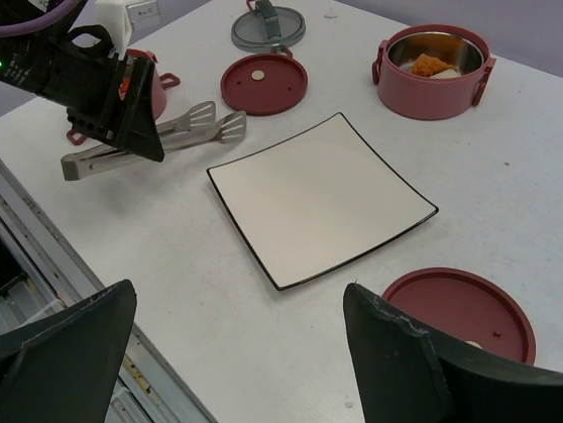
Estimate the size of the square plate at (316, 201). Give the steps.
Real size: about 21.5 cm
Edges: (242, 234), (385, 162)
Size in the image = sqrt((385 - 242)^2 + (234 - 162)^2) = 160 px
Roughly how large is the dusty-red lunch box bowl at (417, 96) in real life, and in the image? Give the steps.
Real size: about 16.6 cm
Edges: (371, 72), (490, 72)
Size in the image = 490 - 371 = 119 px
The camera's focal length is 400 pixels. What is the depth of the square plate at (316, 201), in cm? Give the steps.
Depth = focal length * real size / size in the image = 400 * 21.5 / 160 = 53.8 cm
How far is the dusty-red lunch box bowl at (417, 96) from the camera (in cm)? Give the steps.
Depth = focal length * real size / size in the image = 400 * 16.6 / 119 = 55.8 cm
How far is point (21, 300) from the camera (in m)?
0.487
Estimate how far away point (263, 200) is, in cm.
51.3
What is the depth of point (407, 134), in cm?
56.6
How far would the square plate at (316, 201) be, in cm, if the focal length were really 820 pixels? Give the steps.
Depth = focal length * real size / size in the image = 820 * 21.5 / 160 = 110.2 cm
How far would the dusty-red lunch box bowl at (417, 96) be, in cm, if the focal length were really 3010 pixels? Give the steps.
Depth = focal length * real size / size in the image = 3010 * 16.6 / 119 = 419.9 cm
